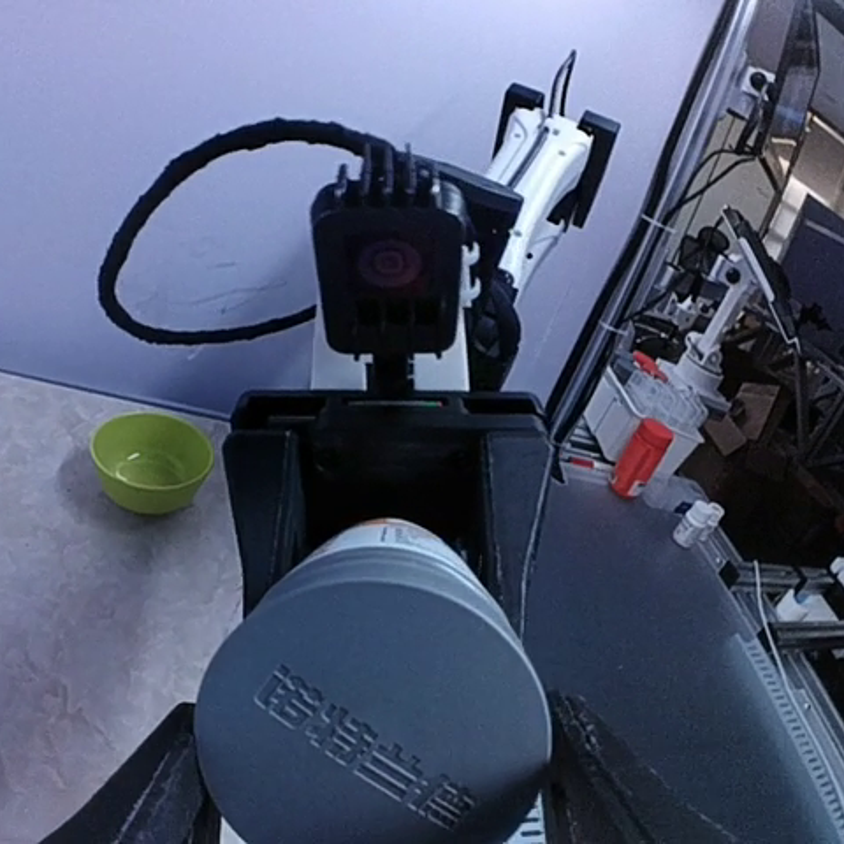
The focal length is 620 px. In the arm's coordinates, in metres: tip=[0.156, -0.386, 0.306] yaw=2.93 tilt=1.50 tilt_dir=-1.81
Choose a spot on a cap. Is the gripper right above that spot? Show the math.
Cap: pixel (370, 695)
Going straight down, the gripper lands at: (379, 730)
Offset right in the picture ≈ -0.008 m
Offset up in the picture ≈ -0.009 m (as if seen from straight overhead; perspective puts the point's pixel above the landing spot)
Picture right, in the arm's axes = (cos(yaw), sin(yaw)) = (cos(2.93), sin(2.93)) = (-0.978, 0.210)
Picture up, in the arm's axes = (-sin(yaw), cos(yaw)) = (-0.210, -0.978)
Move = offset right * picture right + offset up * picture up = -0.008 * (-0.978, 0.210) + (-0.009) * (-0.210, -0.978) = (0.010, 0.007) m
Target = tip + move = (0.156, -0.386) + (0.010, 0.007) = (0.166, -0.379) m
Distance to move = sqrt(0.010^2 + 0.007^2) = 0.012 m
Lined up (within 0.02 m)? 0.012 < 0.02, so yes
